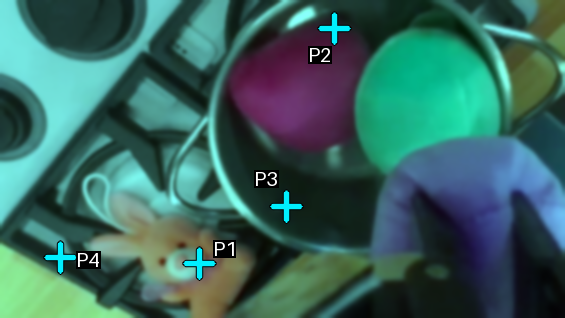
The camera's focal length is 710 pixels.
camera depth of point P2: 29.9 cm
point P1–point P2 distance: 14.3 cm
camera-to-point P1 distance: 36.7 cm
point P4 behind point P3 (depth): 8.4 cm
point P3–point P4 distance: 15.2 cm
